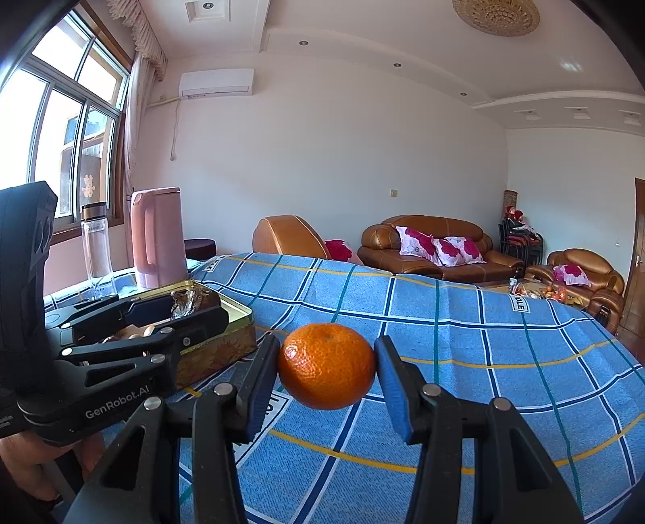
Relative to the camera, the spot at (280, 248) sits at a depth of 135 cm.
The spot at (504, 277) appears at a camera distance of 240 cm.
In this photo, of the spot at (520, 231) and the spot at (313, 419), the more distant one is the spot at (520, 231).
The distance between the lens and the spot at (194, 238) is 233 cm.
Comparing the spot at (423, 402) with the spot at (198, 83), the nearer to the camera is the spot at (423, 402).
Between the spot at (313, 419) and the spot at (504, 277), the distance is 308 cm.
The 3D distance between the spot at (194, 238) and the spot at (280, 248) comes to 152 cm.
